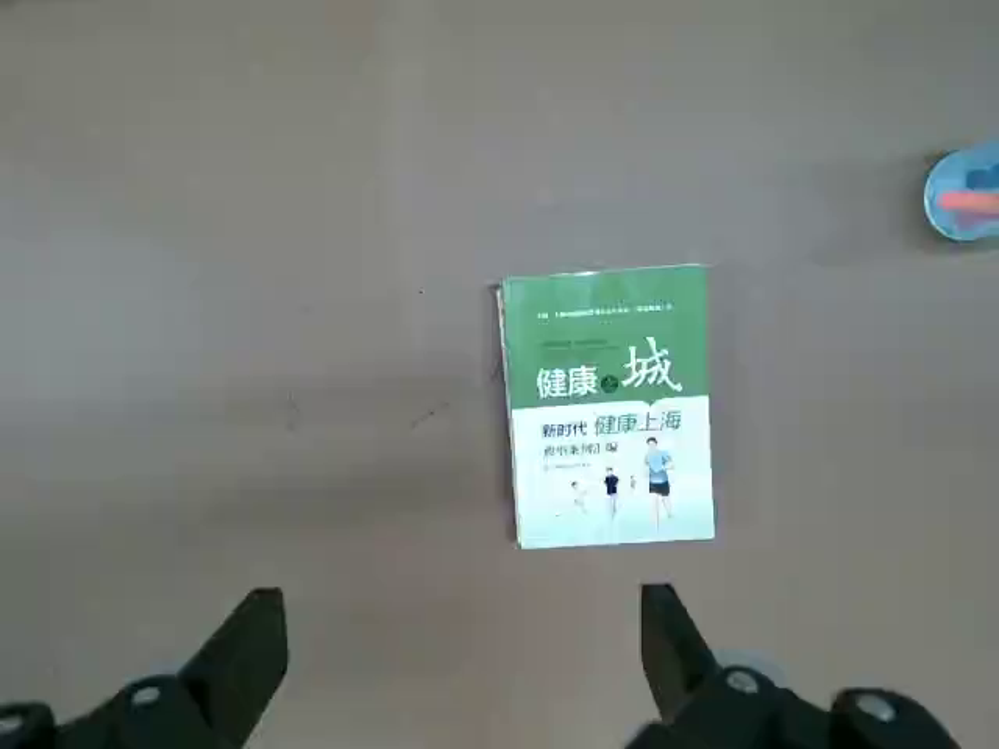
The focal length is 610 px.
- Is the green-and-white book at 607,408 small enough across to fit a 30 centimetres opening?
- yes
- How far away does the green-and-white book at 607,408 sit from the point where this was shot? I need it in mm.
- 524 millimetres
